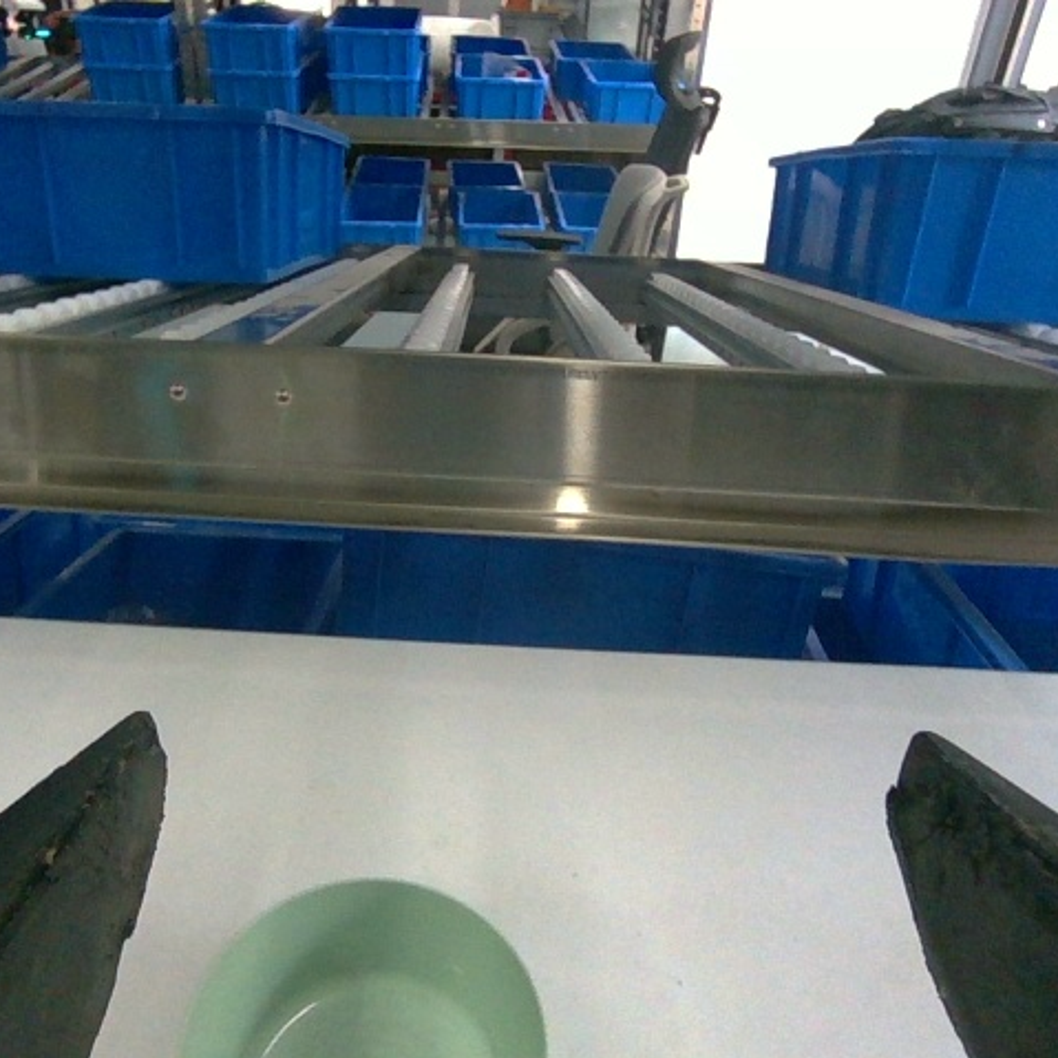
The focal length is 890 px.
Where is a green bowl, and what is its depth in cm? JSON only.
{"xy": [367, 970], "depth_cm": 34.5}
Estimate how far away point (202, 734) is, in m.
0.47
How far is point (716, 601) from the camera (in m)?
0.85
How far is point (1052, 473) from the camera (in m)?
0.48
